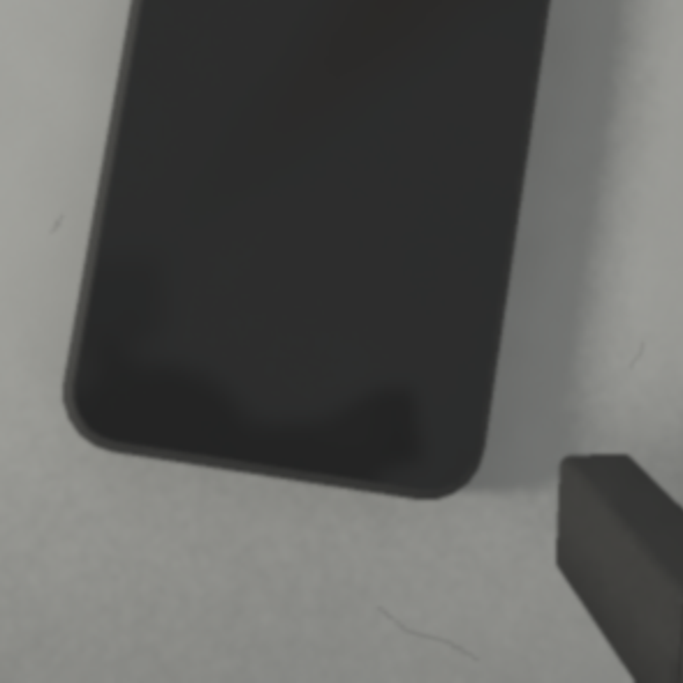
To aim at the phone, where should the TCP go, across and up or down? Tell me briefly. The offset is 0.015 m right and 0.041 m up.
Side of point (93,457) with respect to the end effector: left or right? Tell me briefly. Should be left.
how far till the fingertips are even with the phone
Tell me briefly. That'd be 0.052 m.
